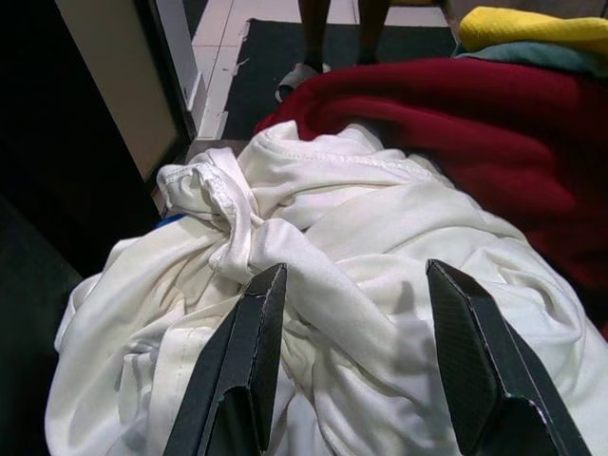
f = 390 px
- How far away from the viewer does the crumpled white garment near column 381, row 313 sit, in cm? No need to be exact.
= 12
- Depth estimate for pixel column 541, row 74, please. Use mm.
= 158
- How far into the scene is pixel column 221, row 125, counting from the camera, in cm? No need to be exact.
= 114
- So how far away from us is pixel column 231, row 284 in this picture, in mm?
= 173
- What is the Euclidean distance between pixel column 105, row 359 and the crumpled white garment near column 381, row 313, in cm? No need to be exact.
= 13
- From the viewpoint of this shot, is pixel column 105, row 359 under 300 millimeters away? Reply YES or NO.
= YES
